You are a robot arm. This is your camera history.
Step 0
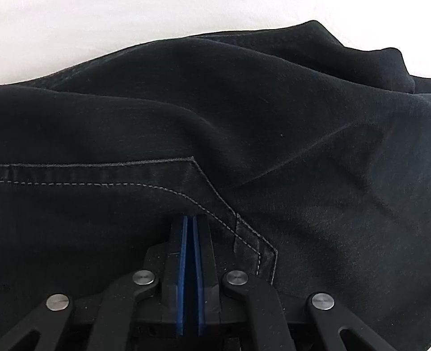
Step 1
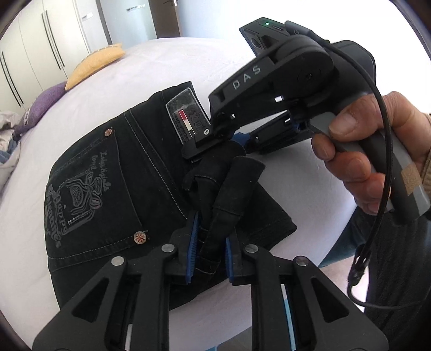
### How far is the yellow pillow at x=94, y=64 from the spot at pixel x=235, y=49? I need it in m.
About 0.810 m

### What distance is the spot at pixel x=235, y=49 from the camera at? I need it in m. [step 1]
About 0.396 m

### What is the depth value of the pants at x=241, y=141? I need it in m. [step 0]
About 0.127 m

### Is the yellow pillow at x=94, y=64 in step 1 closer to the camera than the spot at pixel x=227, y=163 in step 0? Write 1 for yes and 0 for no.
0

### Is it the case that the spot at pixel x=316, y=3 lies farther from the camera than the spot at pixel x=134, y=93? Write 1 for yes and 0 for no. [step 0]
1

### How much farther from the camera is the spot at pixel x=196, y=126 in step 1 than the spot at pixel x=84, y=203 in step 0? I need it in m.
0.036 m

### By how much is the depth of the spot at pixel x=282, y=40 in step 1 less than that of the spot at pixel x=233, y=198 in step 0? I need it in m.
0.061 m

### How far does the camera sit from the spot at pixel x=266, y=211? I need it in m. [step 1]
About 0.118 m

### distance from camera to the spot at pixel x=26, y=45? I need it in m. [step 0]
About 0.136 m

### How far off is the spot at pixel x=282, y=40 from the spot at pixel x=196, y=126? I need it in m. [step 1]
About 0.100 m

